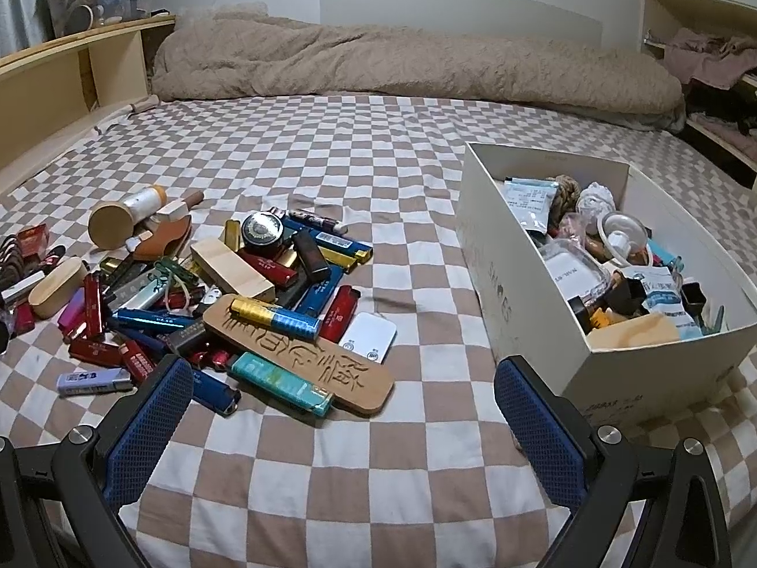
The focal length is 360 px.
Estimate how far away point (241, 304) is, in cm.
29.0
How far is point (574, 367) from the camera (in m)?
0.15
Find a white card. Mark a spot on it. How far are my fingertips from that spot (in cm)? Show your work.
Where the fingertips would meet: at (348, 353), depth ≈ 12.9 cm
White card: at (369, 336), depth ≈ 29.7 cm
Ahead = object depth − fingertip depth = 29.7 − 12.9 = 16.8 cm
Right of the fingertips ≈ 1.9 cm
Down from the fingertips ≈ 3.2 cm
Straight-line distance = √(ahead² + right² + down²) = √(16.8² + 1.9² + 3.2²) = 17.2 cm
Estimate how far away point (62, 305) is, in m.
0.31
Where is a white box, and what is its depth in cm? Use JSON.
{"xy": [620, 386], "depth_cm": 15.7}
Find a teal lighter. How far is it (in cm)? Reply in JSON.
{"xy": [250, 367], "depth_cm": 25.3}
